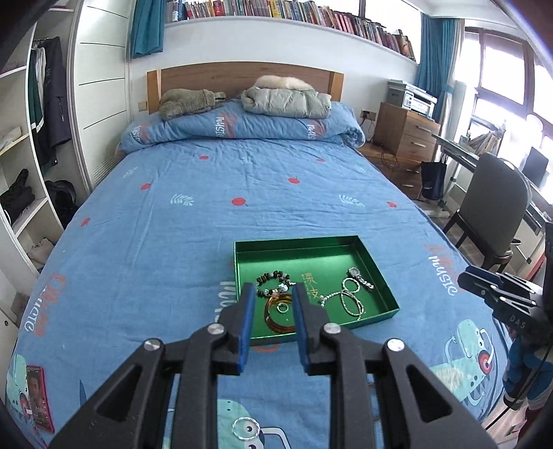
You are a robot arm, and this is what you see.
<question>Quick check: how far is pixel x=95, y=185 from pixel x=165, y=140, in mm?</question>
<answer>about 574 millimetres</answer>
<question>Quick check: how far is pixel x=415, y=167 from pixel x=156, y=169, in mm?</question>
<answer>about 2008 millimetres</answer>
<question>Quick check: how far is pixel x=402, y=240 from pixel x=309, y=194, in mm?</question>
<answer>about 347 millimetres</answer>
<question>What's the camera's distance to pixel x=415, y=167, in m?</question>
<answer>about 1.575 metres</answer>
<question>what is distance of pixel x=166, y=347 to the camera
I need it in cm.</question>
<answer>about 7.0 centimetres</answer>
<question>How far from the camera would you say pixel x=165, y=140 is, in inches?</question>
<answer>about 41.4 inches</answer>
